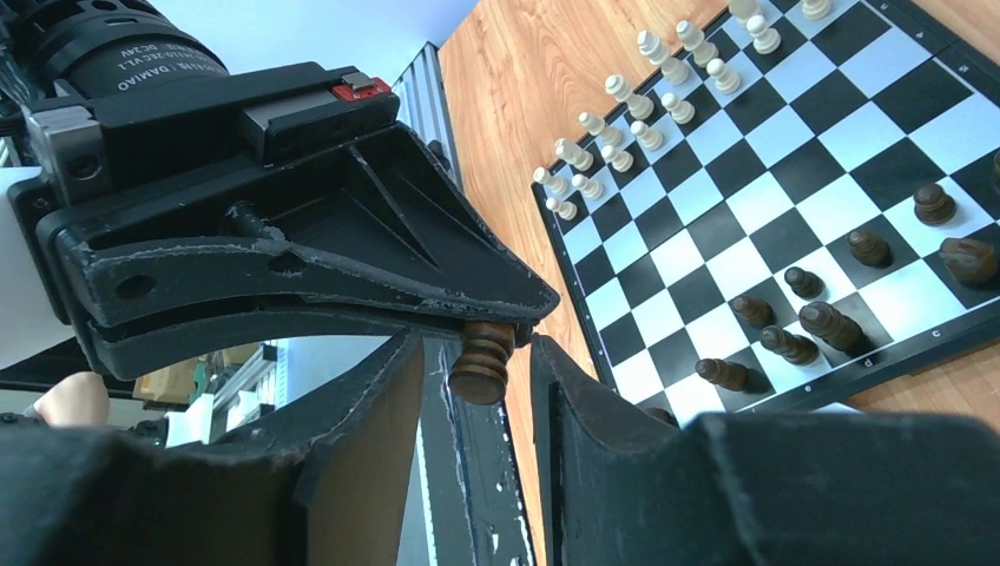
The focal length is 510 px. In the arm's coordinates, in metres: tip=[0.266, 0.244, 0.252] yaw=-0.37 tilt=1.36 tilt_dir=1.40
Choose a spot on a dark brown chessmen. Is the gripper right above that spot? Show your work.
Dark brown chessmen: at (967, 254)
Spot straight below the gripper: (474, 341)
Gap right in the image ~ 0.116 m
Gap up in the image ~ 0.052 m
Image right, in the arm's axes = (cos(yaw), sin(yaw)) = (cos(-0.37), sin(-0.37)) = (0.932, -0.362)
Image up, in the arm's axes = (-sin(yaw), cos(yaw)) = (0.362, 0.932)
Move = gap right * image right + gap up * image up = 0.116 * (0.932, -0.362) + 0.052 * (0.362, 0.932) = (0.127, 0.006) m
New position = tip + move = (0.266, 0.244) + (0.127, 0.006) = (0.393, 0.250) m
Distance to move = sqrt(0.127**2 + 0.006**2) = 0.127 m
Lined up (within 0.02 m)? 0.127 >= 0.02, so no
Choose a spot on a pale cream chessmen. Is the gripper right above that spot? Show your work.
Pale cream chessmen: at (616, 87)
Spot straight below the gripper: (474, 341)
Gap right in the image ~ -0.035 m, after correcting for the viewing angle (in raw pixels, the point is right of the landing spot)
Gap up in the image ~ 0.242 m
Image right, in the arm's axes = (cos(yaw), sin(yaw)) = (cos(-0.37), sin(-0.37)) = (0.932, -0.362)
Image up, in the arm's axes = (-sin(yaw), cos(yaw)) = (0.362, 0.932)
Move = gap right * image right + gap up * image up = -0.035 * (0.932, -0.362) + 0.242 * (0.362, 0.932) = (0.055, 0.238) m
New position = tip + move = (0.266, 0.244) + (0.055, 0.238) = (0.321, 0.482) m
Distance to move = sqrt(0.055**2 + 0.238**2) = 0.244 m
Lined up (within 0.02 m)? 0.244 >= 0.02, so no
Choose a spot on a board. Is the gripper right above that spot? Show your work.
Board: at (859, 117)
Spot straight below the gripper: (474, 341)
Gap right in the image ~ 0.095 m
Gap up in the image ~ 0.160 m
Image right, in the arm's axes = (cos(yaw), sin(yaw)) = (cos(-0.37), sin(-0.37)) = (0.932, -0.362)
Image up, in the arm's axes = (-sin(yaw), cos(yaw)) = (0.362, 0.932)
Move = gap right * image right + gap up * image up = 0.095 * (0.932, -0.362) + 0.160 * (0.362, 0.932) = (0.146, 0.115) m
New position = tip + move = (0.266, 0.244) + (0.146, 0.115) = (0.412, 0.359) m
Distance to move = sqrt(0.146**2 + 0.115**2) = 0.186 m
Lined up (within 0.02 m)? 0.186 >= 0.02, so no
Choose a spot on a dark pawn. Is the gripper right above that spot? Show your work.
Dark pawn: at (935, 206)
Spot straight below the gripper: (474, 341)
Gap right in the image ~ 0.112 m
Gap up in the image ~ 0.085 m
Image right, in the arm's axes = (cos(yaw), sin(yaw)) = (cos(-0.37), sin(-0.37)) = (0.932, -0.362)
Image up, in the arm's axes = (-sin(yaw), cos(yaw)) = (0.362, 0.932)
Move = gap right * image right + gap up * image up = 0.112 * (0.932, -0.362) + 0.085 * (0.362, 0.932) = (0.135, 0.039) m
New position = tip + move = (0.266, 0.244) + (0.135, 0.039) = (0.401, 0.283) m
Distance to move = sqrt(0.135**2 + 0.039**2) = 0.141 m
Lined up (within 0.02 m)? 0.141 >= 0.02, so no
